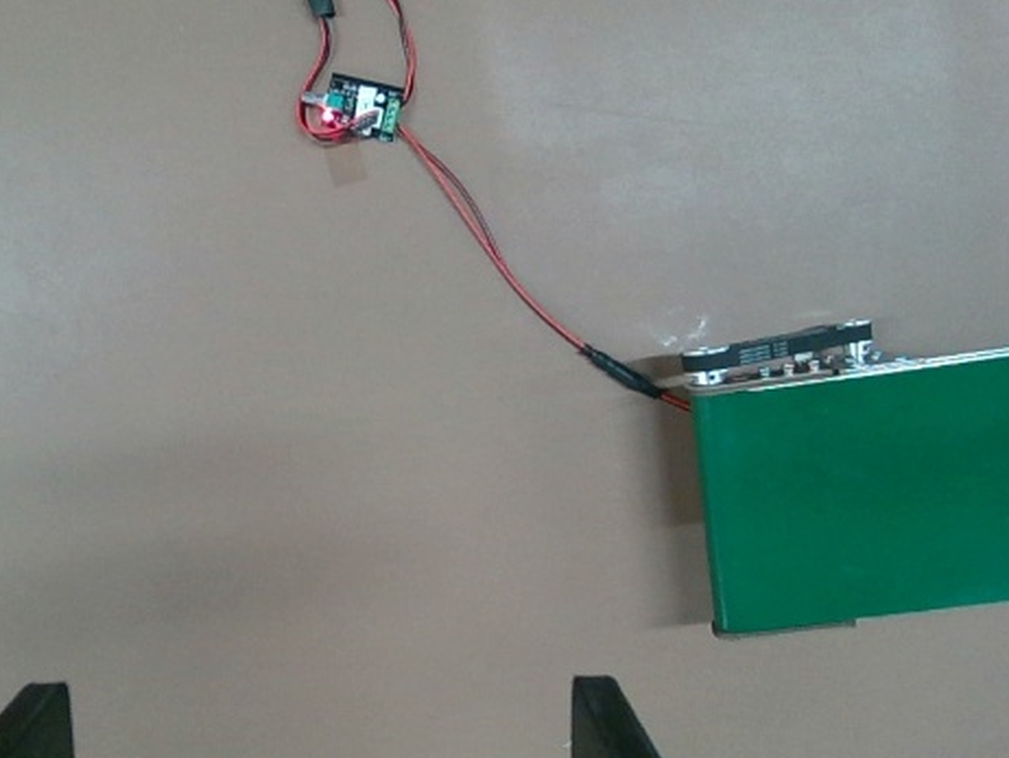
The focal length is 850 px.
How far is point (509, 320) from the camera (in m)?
0.569
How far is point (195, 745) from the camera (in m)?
0.624
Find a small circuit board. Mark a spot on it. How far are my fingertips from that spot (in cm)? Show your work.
Where the fingertips would meet: pixel (327, 699), depth ≈ 16.4 cm
Small circuit board: pixel (361, 101), depth ≈ 54.7 cm
Forward = object depth - fingertip depth = 54.7 - 16.4 = 38.3 cm
Right of the fingertips ≈ -0.2 cm
Down from the fingertips ≈ -24.2 cm
Total distance = sqrt(forward^2 + right^2 + down^2) = sqrt(38.3^2 + (-0.2)^2 + (-24.2)^2) = 45.3 cm
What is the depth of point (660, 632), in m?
0.588
